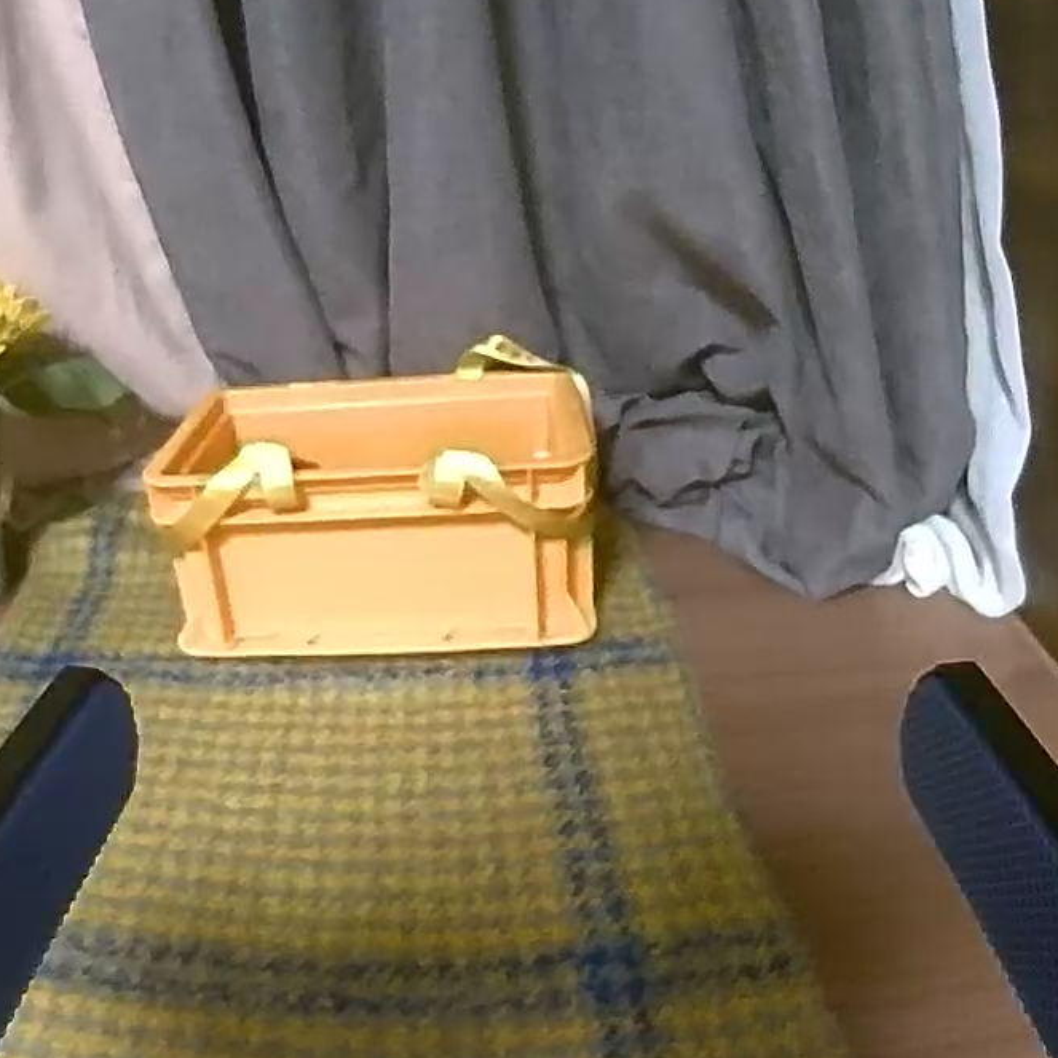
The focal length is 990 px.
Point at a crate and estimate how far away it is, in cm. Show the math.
Position in the image: (383, 568)
Opposite edges: (161, 533), (595, 505)
Size in pixels = √((595 - 161)² + (533 - 505)²) = 435 px
True size ≈ 28.1 cm
Distance from the camera = focal length · true size / size in pixels = 990 · 28.1 / 435 = 64.0 cm
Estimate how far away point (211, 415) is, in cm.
72.8
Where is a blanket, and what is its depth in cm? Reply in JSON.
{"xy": [407, 967], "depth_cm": 39.4}
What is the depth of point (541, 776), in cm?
52.6
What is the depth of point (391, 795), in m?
0.514
